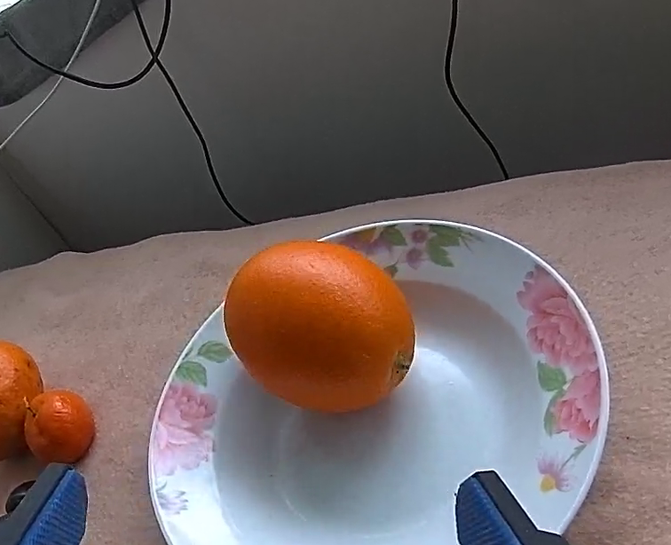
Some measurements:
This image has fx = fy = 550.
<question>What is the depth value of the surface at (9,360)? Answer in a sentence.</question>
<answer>It's 26.6 centimetres away.</answer>
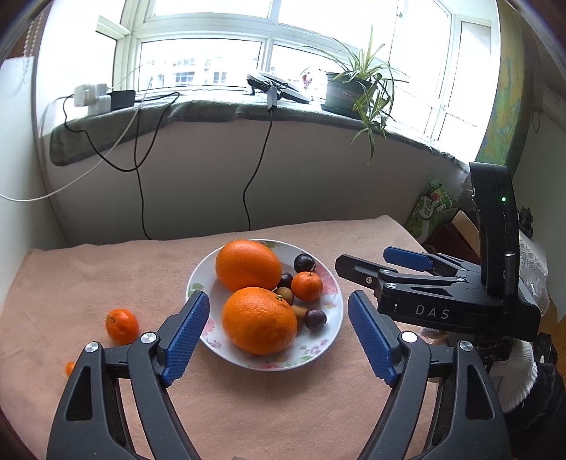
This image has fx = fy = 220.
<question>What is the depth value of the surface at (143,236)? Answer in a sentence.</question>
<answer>It's 43.0 centimetres away.</answer>
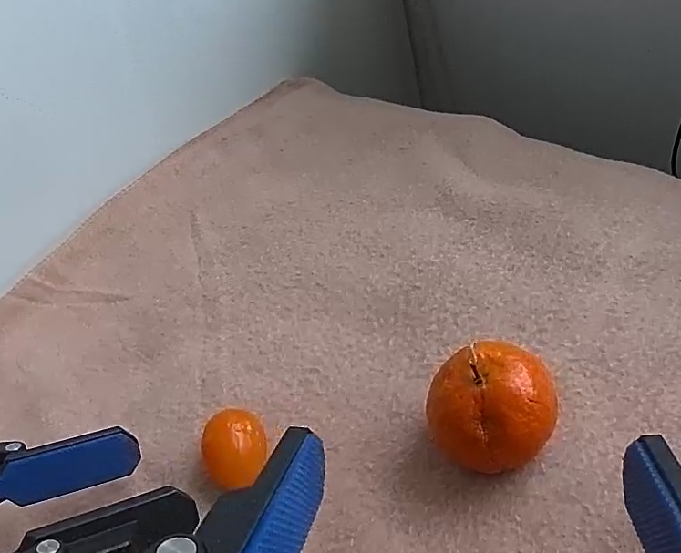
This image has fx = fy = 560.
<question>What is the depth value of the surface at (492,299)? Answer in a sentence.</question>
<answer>It's 21.5 centimetres away.</answer>
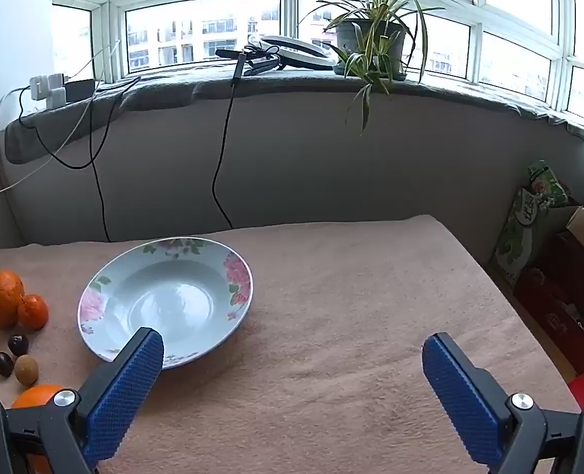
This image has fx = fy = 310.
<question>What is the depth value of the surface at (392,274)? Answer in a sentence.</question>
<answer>It's 34.6 centimetres away.</answer>
